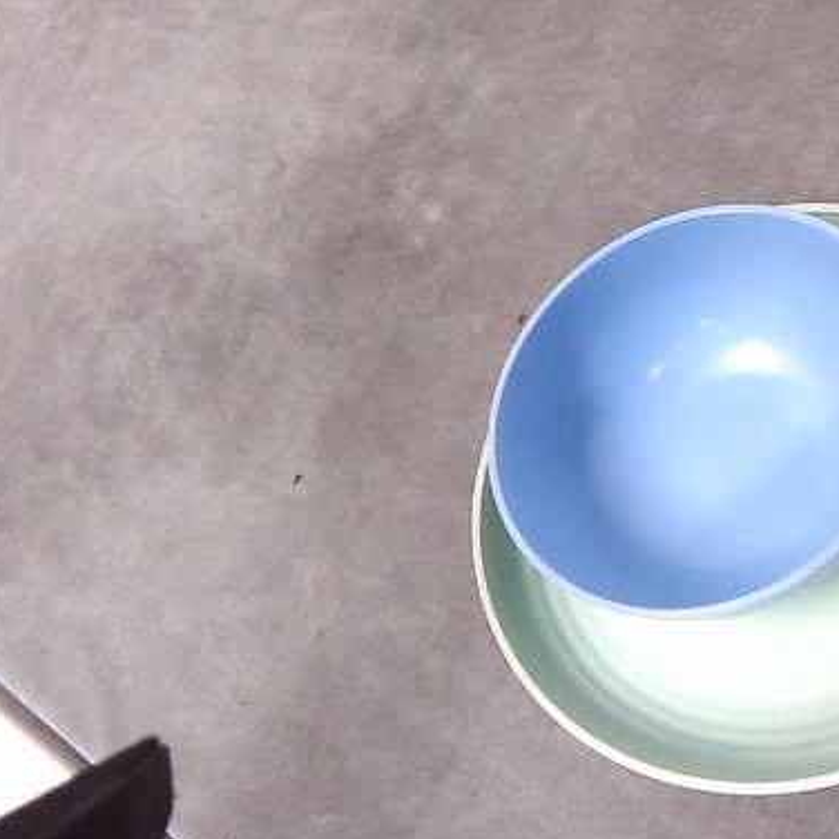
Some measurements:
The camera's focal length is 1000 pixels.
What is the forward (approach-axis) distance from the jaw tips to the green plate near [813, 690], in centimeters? Approximately 17.2 centimeters
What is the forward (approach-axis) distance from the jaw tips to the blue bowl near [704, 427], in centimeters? Approximately 24.4 centimeters
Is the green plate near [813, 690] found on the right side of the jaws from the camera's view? Yes
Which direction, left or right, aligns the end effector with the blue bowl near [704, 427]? Right
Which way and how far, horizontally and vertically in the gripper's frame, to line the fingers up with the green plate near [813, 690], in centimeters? 8.5 centimeters to the right and 9.1 centimeters down
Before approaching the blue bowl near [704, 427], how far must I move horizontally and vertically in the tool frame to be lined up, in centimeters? 5.8 centimeters to the right and 2.5 centimeters down
